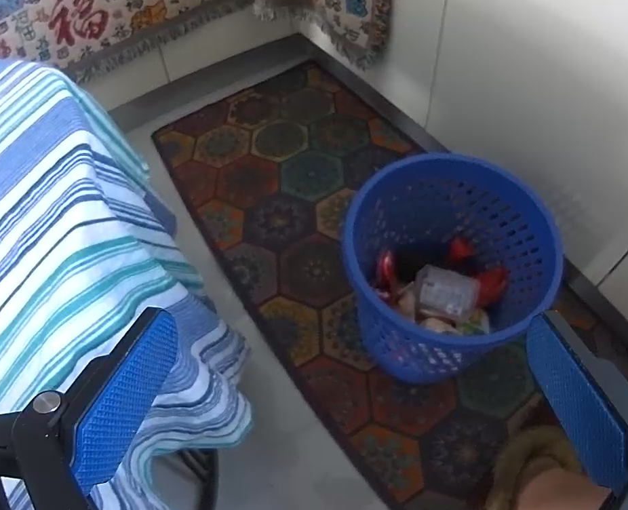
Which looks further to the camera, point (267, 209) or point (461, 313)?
point (267, 209)

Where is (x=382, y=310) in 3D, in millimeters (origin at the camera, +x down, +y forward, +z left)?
(55, 398, -65)

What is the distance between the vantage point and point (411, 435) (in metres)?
0.555

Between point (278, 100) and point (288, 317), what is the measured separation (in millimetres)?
514

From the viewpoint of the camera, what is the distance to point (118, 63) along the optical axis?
2.256ft

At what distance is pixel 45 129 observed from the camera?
0.845ft

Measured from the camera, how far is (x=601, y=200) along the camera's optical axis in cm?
44.9

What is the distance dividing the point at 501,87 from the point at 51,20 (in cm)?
74.8

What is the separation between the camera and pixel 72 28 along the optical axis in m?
0.575

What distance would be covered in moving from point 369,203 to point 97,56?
60.0 cm

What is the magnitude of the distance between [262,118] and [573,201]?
64.7 cm

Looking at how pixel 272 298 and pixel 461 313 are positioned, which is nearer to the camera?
pixel 461 313

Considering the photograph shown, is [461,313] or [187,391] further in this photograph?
[461,313]

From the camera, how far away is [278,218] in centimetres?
73.1

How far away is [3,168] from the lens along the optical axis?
239mm

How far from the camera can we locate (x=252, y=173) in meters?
0.790

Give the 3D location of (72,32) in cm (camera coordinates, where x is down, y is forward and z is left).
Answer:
(-37.6, 58.2, 44.7)

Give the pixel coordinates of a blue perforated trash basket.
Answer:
[448, 260]
